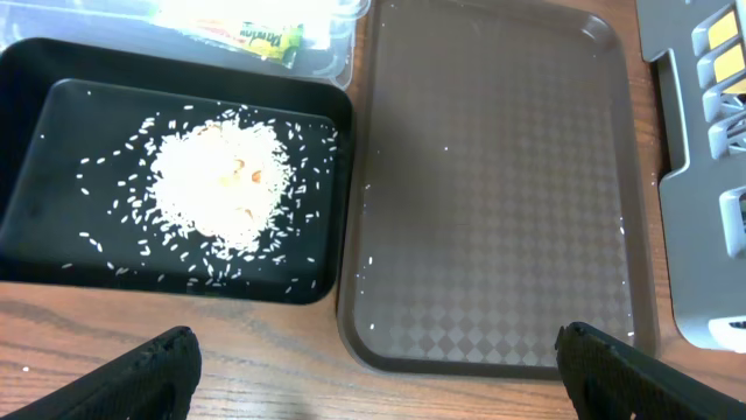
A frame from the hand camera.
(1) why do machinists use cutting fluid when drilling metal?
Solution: It cools and lubricates the cut, so the bit lasts longer and the finish is cleaner.
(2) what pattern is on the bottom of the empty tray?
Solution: A faint checkered pattern.
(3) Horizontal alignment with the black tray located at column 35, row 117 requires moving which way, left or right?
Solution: left
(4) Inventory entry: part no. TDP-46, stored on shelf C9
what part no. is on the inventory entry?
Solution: TDP-46
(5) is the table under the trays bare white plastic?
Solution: No, it's brown with wood grain.
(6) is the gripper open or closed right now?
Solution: It's open, with the two fingers spread wide apart.
